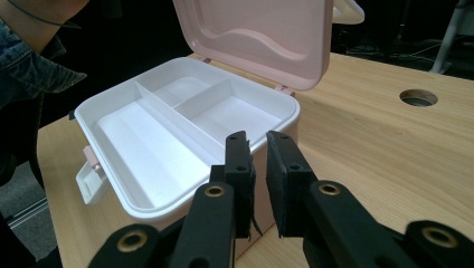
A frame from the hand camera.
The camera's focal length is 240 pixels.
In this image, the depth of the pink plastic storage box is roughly 254mm.
